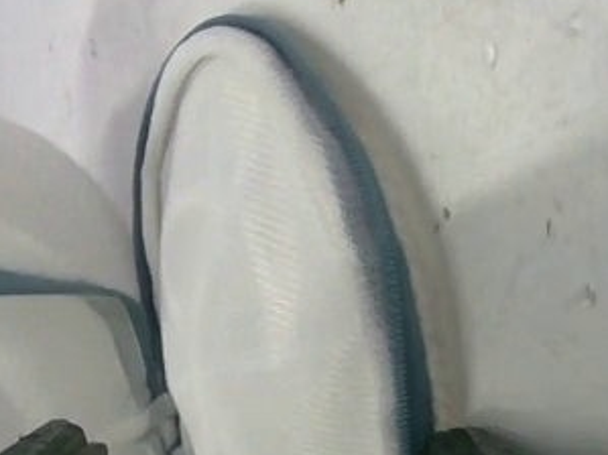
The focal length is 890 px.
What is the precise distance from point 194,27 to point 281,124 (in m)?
0.06

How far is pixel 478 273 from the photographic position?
13.9 cm

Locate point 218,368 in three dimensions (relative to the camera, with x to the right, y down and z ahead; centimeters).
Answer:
(-2.1, 3.5, 21.4)

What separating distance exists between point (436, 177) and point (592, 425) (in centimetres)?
4.7

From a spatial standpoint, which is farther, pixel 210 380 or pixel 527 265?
pixel 210 380

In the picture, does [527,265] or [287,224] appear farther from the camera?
[287,224]

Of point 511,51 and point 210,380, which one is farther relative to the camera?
point 210,380

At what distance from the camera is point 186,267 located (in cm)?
22.4

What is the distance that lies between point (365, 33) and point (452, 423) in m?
0.07

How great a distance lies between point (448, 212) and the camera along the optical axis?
14.4 cm

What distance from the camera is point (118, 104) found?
0.32 metres

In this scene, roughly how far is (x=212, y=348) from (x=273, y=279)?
0.144ft

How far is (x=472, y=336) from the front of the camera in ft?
0.47

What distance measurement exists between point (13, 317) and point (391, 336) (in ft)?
0.49

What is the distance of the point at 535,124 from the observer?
122mm

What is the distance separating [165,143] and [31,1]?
23.6 cm

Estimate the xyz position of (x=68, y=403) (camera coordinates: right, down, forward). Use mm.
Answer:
(-72, 53, 262)

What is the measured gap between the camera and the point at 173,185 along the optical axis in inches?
8.87

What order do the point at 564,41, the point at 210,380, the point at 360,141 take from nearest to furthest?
the point at 564,41, the point at 360,141, the point at 210,380

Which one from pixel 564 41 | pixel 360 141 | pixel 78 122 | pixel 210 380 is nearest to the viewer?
pixel 564 41

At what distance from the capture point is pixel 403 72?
15.0cm

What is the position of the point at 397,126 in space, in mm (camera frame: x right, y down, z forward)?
(16, -17, 154)

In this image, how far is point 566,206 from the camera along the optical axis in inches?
4.68
